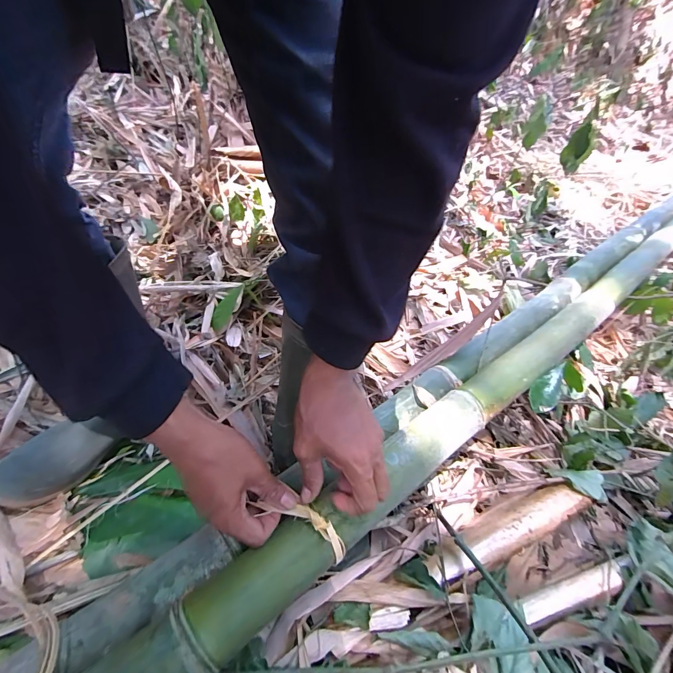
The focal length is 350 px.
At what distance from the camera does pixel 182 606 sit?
0.288m

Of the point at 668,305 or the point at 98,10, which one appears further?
the point at 668,305

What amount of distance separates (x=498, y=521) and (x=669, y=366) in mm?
618

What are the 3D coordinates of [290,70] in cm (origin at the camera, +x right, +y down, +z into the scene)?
(-4.2, -24.3, 31.9)

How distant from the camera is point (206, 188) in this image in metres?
0.802

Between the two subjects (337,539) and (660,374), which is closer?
(337,539)

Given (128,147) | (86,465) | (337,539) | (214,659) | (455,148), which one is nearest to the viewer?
(455,148)

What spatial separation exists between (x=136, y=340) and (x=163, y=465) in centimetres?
29.0

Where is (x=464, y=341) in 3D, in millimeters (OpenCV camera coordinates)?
(202, 8, 550)

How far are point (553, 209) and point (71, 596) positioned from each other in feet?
5.352

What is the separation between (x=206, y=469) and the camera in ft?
0.904

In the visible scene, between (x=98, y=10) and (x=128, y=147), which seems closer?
(x=98, y=10)

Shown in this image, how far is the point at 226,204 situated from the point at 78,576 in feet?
2.266

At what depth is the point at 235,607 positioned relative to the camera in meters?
0.288

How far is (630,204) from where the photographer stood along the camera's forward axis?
57.71 inches

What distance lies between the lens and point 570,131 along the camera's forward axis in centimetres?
205.4

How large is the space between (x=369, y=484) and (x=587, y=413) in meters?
0.598

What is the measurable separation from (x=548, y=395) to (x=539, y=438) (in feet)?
0.475

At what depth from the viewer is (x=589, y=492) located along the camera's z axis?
45.7 cm

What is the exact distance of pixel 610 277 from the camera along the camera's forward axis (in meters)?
0.724

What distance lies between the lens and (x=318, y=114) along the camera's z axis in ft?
1.068

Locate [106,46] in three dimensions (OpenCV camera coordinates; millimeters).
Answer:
(-200, -252, 304)

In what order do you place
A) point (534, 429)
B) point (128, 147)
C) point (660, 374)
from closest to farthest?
point (534, 429)
point (660, 374)
point (128, 147)
